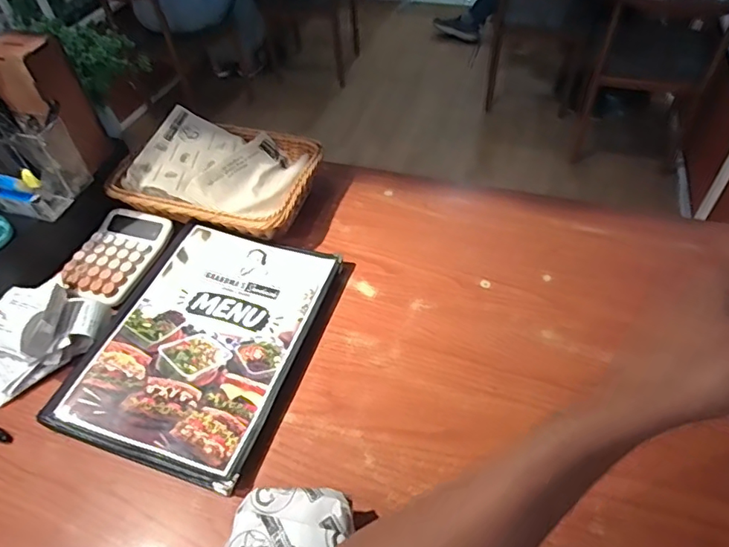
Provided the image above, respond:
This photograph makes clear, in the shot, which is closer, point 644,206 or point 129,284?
point 129,284

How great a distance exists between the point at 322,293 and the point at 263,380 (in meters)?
0.135

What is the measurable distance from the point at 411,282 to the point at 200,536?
0.373 meters

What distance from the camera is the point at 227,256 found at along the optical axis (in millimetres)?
701

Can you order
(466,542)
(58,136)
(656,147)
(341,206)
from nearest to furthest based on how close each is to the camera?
(466,542), (58,136), (341,206), (656,147)

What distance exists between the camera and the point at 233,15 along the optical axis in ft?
8.309

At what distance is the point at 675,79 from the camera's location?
80.75 inches

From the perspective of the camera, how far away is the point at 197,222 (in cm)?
73.1

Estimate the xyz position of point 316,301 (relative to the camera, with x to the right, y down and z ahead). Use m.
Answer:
(-0.060, 0.035, 0.660)

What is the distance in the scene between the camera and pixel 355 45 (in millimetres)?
2719

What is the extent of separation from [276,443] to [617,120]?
2.394 metres

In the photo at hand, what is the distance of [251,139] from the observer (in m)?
0.820

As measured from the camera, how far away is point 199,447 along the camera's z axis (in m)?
0.542

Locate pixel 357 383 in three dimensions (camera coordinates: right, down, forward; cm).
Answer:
(-0.8, 12.6, 59.9)

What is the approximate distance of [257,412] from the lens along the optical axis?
56.4 centimetres

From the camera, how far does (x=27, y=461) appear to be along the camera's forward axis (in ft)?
1.868

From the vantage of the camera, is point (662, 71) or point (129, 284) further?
point (662, 71)

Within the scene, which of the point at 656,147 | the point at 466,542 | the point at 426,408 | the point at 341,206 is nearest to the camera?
the point at 466,542

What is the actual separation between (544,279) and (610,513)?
28.7 cm

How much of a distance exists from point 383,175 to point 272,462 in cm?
48.7

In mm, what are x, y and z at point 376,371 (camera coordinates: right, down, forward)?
(13, 114, 608)

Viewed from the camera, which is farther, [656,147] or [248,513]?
[656,147]

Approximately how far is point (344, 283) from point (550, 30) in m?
2.045
